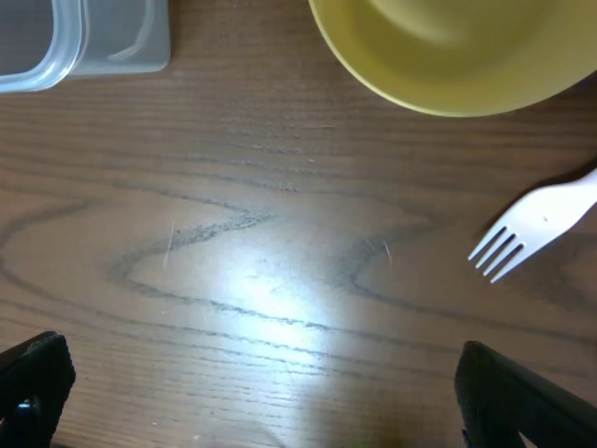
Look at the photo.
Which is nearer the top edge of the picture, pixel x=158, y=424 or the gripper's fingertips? the gripper's fingertips
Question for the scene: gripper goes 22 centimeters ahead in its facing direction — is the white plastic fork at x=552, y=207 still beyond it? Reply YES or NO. NO
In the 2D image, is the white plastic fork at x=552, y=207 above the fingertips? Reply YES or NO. YES
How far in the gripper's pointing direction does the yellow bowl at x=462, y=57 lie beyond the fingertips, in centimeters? 12.2 centimeters
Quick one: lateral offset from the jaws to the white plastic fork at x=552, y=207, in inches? 5.4 inches right
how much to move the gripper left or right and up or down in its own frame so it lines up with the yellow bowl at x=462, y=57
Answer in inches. 3.6 inches right, then 2.5 inches up
